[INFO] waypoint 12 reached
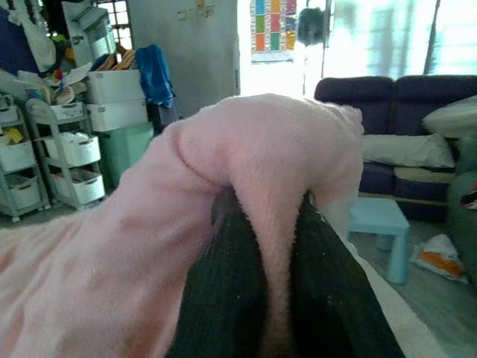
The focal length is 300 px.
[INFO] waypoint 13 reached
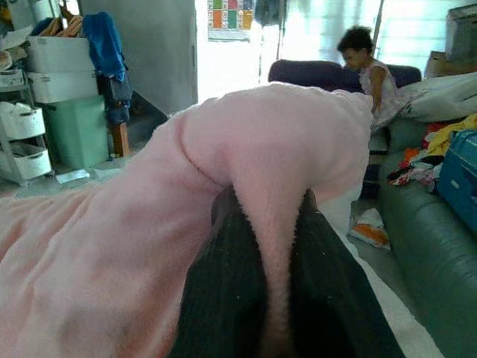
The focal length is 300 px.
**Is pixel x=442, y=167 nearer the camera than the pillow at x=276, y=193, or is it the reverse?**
The pillow at x=276, y=193

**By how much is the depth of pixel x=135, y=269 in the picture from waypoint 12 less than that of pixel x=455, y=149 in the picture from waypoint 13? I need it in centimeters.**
99.9 centimeters

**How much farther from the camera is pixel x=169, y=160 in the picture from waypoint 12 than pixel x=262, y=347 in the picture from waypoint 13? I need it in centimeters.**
4.5 centimeters

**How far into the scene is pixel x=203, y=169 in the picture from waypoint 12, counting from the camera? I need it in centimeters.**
9.7 centimeters

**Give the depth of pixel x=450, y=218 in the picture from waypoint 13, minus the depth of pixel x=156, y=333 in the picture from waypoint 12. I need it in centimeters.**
93.9 centimeters

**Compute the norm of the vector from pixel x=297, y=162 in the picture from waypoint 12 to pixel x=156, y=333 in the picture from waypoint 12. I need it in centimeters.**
6.1 centimeters

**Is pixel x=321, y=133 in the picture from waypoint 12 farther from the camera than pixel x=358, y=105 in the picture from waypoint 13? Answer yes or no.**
No

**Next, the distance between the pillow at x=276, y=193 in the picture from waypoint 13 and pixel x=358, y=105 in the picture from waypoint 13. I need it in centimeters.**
8.5 centimeters

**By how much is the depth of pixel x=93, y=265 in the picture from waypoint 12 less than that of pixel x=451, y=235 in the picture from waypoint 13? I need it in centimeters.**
86.6 centimeters

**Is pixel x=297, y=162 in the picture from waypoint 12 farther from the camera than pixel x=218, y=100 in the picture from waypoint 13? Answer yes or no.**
No

